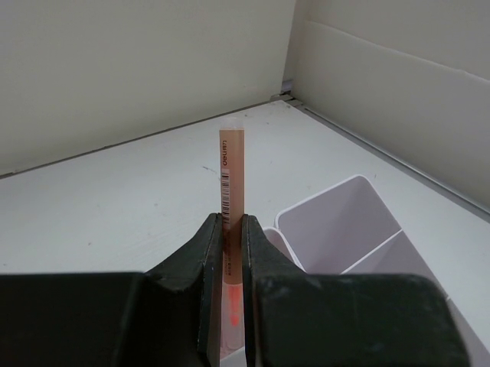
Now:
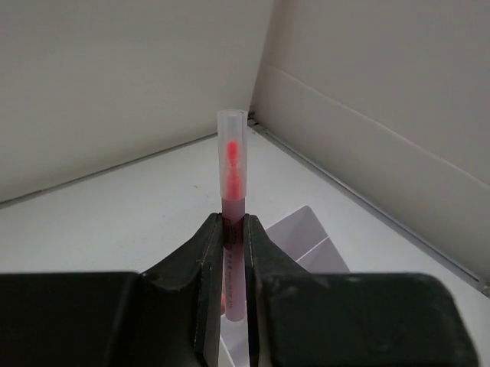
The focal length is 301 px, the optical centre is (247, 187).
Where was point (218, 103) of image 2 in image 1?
[240, 67]
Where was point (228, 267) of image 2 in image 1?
moved
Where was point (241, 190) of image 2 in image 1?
moved
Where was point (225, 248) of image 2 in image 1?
moved
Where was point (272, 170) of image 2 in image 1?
[312, 150]
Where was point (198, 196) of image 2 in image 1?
[208, 181]
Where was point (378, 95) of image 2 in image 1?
[471, 25]
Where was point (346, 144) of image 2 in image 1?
[417, 111]
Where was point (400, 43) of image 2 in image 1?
out of view
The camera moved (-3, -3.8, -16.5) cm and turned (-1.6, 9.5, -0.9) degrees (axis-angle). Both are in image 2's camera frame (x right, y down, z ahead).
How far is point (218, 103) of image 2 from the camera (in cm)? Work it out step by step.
Match in image 1: (240, 67)
Lens distortion: small
With the camera's turn undone = (240, 67) rotated by (1.6, -9.5, 0.9) degrees = (191, 54)
Parallax in y = 54 - 103 = -49 px
Pixels from centre = 54 - 187 = -133 px
Depth = (focal length * move down - pixels from centre * move ahead) / parallax = (301 * (-3.8) - (-133) * (-16.5)) / (-49) = (-1143.8 - 2194.5) / (-49) = -3338.3 / (-49) = 68.1 cm
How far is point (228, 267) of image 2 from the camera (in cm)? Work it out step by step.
Match in image 1: it moved, so can't triangulate
Depth ≈ 15.2 cm
